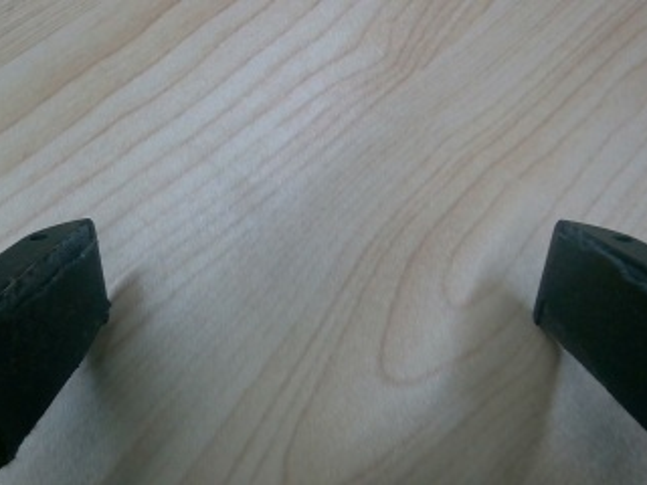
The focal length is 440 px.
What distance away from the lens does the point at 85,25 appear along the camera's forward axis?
12.4 centimetres

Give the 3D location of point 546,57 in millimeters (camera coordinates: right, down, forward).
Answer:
(64, -54, 132)

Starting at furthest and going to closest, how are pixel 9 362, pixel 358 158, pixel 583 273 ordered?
pixel 358 158 → pixel 583 273 → pixel 9 362

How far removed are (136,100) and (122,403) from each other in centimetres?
7.8

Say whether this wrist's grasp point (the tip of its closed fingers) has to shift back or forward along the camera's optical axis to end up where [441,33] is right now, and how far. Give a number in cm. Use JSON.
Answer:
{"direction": "forward", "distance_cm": 2.1}

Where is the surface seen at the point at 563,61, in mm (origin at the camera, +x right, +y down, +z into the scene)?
(69, -52, 132)

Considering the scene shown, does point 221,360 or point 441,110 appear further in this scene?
point 441,110

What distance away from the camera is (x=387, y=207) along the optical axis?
0.361ft

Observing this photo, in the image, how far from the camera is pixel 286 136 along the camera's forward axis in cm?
11.5

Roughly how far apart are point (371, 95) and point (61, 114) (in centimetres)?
8.4

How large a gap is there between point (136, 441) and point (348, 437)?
4.3 cm

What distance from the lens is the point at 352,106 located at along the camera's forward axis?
12.0 centimetres

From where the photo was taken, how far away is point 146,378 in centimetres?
9.0

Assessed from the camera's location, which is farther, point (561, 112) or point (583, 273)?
point (561, 112)

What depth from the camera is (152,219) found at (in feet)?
0.337

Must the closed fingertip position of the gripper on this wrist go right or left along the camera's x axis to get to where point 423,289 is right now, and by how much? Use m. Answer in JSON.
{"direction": "right", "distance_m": 0.022}

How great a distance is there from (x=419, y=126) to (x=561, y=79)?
4.6cm

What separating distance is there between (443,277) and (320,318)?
30 millimetres

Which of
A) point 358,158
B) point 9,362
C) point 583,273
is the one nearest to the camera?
point 9,362

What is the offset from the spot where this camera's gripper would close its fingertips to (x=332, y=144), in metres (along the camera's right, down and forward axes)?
(0.002, -0.028, 0.003)

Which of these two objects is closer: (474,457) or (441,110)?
(474,457)

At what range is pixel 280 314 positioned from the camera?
98 mm

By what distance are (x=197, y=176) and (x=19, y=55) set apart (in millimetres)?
68

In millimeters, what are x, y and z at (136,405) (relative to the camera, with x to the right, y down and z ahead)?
(-39, 34, 88)

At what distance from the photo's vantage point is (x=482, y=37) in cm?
13.4

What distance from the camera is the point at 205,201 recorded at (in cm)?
10.6

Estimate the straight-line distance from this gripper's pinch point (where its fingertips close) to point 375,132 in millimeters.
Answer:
34
